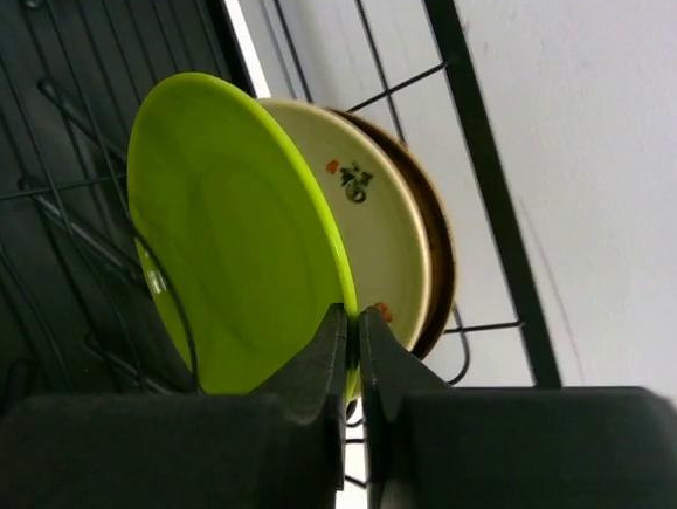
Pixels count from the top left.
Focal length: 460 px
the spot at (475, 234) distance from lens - 38cm.
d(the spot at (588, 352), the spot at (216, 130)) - 33cm.
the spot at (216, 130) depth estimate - 17cm.
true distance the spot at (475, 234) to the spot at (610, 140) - 12cm.
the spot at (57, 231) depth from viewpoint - 23cm.
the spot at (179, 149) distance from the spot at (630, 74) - 28cm.
